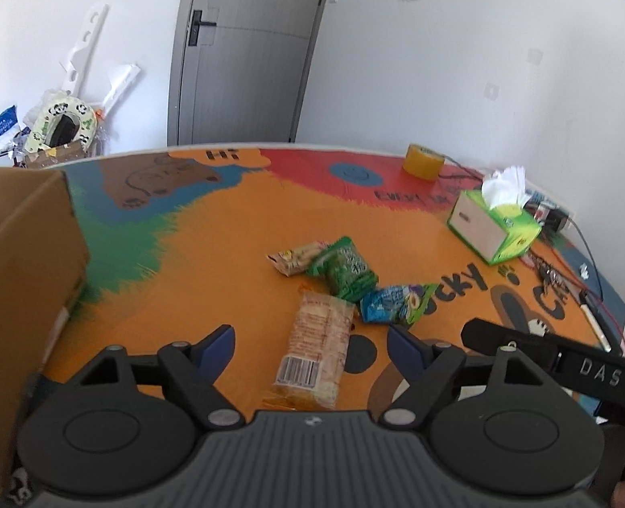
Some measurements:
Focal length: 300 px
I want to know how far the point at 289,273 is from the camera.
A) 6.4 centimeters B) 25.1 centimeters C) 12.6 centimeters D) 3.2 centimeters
B) 25.1 centimeters
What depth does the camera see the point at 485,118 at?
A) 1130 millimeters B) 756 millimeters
B) 756 millimeters
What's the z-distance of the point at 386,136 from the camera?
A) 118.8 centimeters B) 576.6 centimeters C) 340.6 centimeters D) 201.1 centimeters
A) 118.8 centimeters
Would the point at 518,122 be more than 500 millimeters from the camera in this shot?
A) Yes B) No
A) Yes
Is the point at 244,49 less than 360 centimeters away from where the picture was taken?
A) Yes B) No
A) Yes
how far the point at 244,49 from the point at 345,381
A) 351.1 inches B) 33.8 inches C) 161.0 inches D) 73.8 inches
D) 73.8 inches
